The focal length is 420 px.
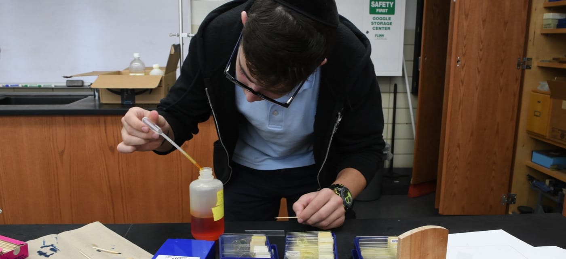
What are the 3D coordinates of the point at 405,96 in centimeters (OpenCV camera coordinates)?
(97, -26, 329)

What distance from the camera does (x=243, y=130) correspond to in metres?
1.26

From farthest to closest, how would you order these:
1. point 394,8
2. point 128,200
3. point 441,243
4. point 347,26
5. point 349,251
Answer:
point 394,8 > point 128,200 > point 347,26 > point 349,251 > point 441,243

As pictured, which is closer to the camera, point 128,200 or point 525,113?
point 128,200

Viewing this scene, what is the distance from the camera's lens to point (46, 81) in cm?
273

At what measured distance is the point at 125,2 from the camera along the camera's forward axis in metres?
2.69

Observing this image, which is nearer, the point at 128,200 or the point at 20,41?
the point at 128,200

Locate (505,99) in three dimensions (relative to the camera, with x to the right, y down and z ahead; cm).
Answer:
(134, -18, 250)

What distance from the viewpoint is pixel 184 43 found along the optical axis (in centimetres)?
281

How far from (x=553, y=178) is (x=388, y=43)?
1.39m

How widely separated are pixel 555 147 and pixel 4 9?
11.6 ft

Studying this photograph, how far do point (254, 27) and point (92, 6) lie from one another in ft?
7.74

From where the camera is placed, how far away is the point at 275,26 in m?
0.69

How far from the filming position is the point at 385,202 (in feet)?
10.0

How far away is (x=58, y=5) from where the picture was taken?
8.63 feet

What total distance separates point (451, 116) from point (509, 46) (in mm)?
515

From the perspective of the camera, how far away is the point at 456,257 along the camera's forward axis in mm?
823

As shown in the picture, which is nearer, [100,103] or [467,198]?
[100,103]

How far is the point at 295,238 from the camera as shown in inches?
33.4

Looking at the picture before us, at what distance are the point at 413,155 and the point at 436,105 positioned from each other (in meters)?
0.42

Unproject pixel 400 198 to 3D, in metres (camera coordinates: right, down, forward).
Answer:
(0.89, 0.52, 3.15)

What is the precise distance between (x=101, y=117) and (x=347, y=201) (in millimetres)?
1413

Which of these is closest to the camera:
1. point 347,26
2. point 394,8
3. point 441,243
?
point 441,243
